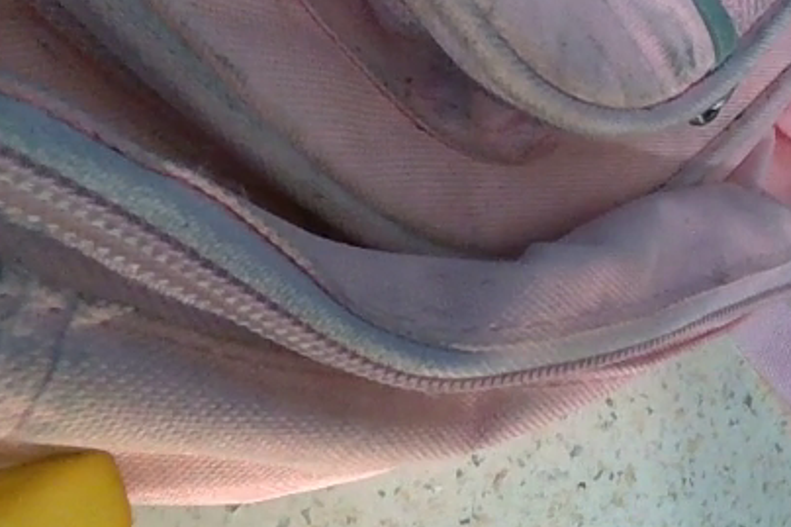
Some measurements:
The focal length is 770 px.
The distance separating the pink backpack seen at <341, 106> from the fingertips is 2.3 in.
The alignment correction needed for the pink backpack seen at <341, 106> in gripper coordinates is 0.9 in left and 1.5 in up.
